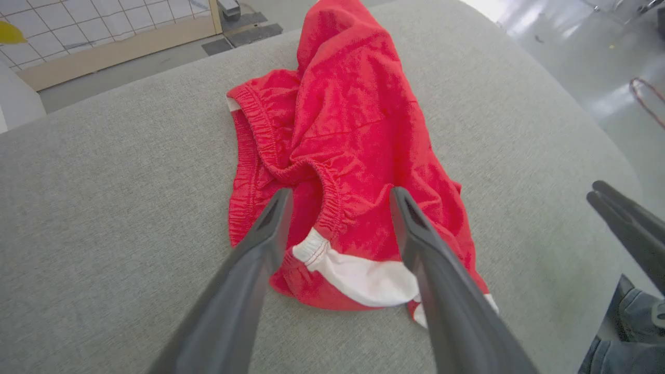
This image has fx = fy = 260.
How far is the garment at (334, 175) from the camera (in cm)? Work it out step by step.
Real size: about 18.4 cm
Endpoints: (229, 210), (430, 144)
Apparent size = sqrt((430 - 229)^2 + (210 - 144)^2) = 212 px
Distance = focal length * real size / apparent size = 260 * 18.4 / 212 = 22.6 cm
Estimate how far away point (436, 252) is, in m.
0.082
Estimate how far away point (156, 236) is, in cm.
18.4
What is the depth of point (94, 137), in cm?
20.9
